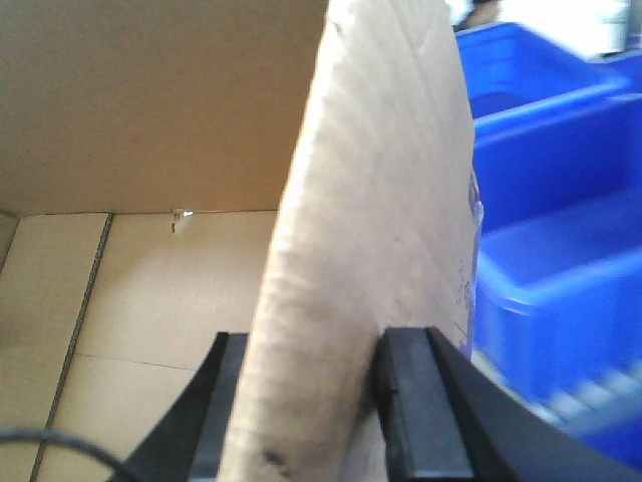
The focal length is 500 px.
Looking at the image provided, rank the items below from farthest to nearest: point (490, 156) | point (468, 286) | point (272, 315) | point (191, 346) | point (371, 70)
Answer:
1. point (490, 156)
2. point (191, 346)
3. point (468, 286)
4. point (371, 70)
5. point (272, 315)

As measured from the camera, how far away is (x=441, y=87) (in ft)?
0.494

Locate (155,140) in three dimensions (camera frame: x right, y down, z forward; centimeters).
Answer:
(-10.4, -5.2, 31.2)

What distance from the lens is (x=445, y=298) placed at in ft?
0.579

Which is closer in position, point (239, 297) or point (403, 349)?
point (403, 349)

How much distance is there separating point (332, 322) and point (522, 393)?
1.906 feet

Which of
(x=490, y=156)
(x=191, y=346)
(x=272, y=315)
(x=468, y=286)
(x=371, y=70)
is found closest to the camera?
(x=272, y=315)

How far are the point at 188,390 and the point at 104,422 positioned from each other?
11.99 inches

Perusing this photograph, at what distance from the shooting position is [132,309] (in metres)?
0.381

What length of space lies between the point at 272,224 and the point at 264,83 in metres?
0.151

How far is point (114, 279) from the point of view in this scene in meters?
0.399

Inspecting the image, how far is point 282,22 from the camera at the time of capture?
0.225 metres

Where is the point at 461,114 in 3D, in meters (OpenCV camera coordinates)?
(0.052, -0.041, 0.188)

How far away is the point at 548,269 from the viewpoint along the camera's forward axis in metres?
0.754

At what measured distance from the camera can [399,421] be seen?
80mm

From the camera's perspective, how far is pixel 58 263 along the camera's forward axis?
0.421m

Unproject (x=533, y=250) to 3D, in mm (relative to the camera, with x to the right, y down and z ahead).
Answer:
(328, 42, 782)

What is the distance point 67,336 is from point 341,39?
38.4cm

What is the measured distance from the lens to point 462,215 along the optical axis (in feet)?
0.655

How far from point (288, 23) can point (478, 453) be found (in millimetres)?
201

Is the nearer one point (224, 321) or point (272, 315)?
point (272, 315)

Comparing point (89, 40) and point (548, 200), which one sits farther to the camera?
point (548, 200)

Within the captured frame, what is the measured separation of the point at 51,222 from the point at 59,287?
5.7 centimetres
